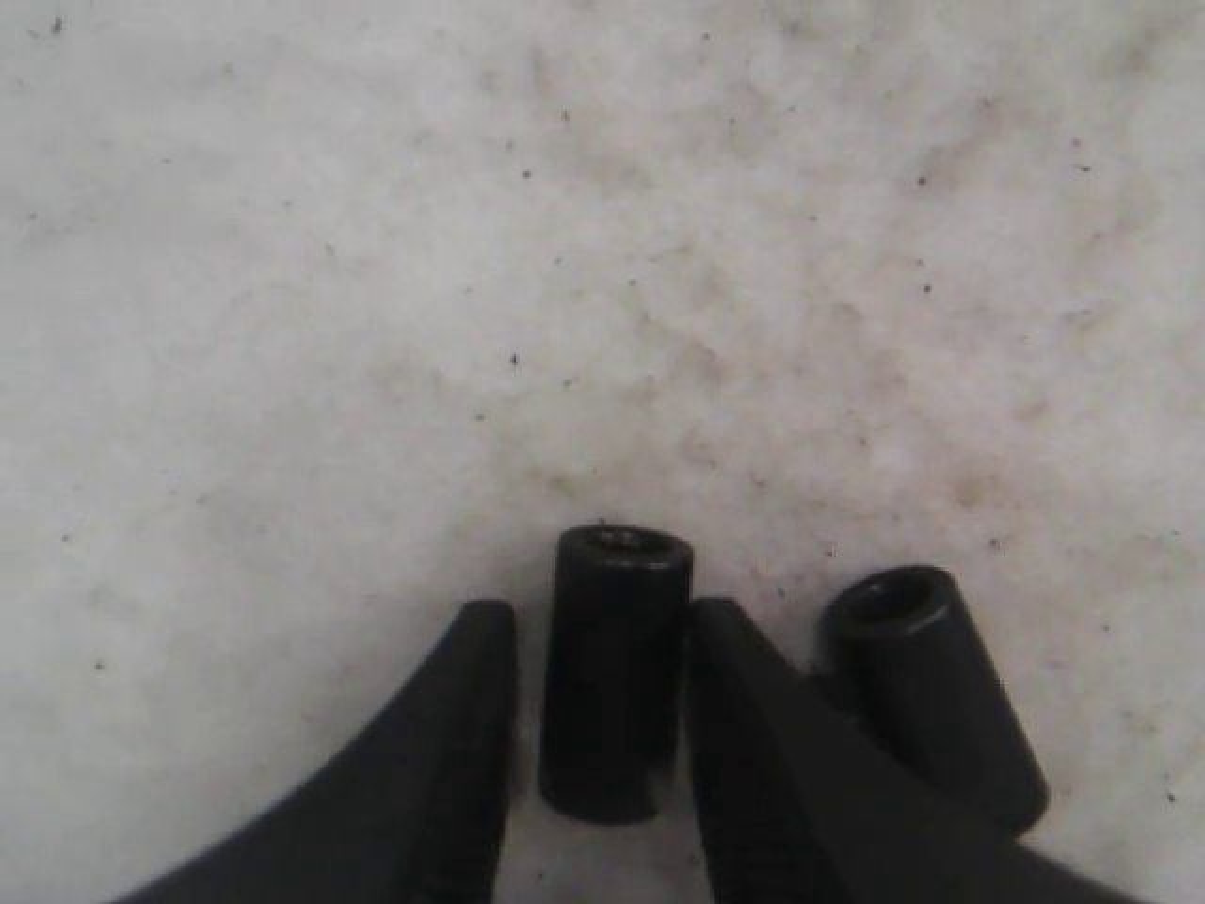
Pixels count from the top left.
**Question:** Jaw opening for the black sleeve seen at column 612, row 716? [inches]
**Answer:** 0.6

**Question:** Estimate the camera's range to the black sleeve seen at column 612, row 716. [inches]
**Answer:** 4.3

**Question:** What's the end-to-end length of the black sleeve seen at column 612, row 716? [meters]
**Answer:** 0.036

